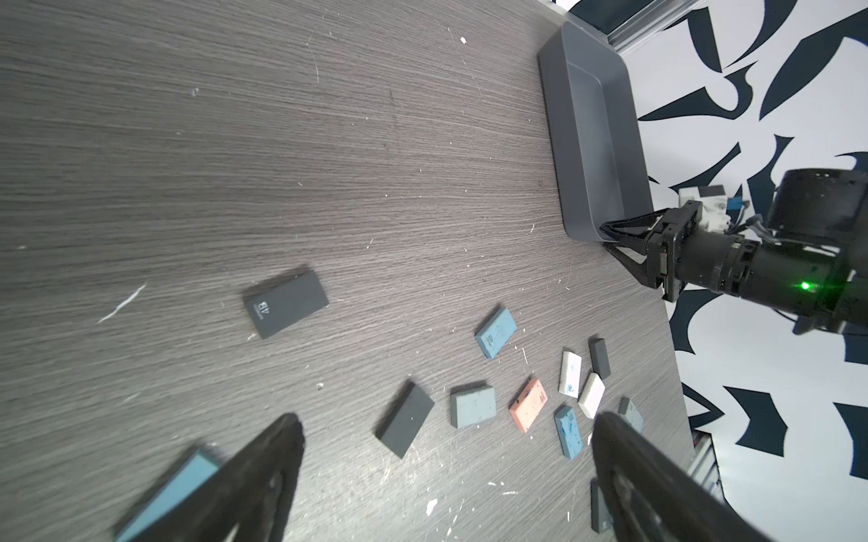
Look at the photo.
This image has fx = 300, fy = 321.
(1) Assuming they are the same real size, which would fill less of this camera's frame, the salmon eraser seen at 525,409 or the black eraser seen at 290,301?
Solution: the salmon eraser
(2) Suppose a robot labels objects in order along a horizontal pass, and the black eraser seen at 290,301 gets a later label than the salmon eraser seen at 525,409. Did it start at the right or left?
Solution: right
(3) When adding a border on one side to centre the black eraser seen at 290,301, which side gets the border, left or right?
Solution: left
(4) Were the two exactly the same model, which would appear tinier in this gripper's view, the salmon eraser seen at 525,409 or the black eraser seen at 290,301?
Solution: the salmon eraser
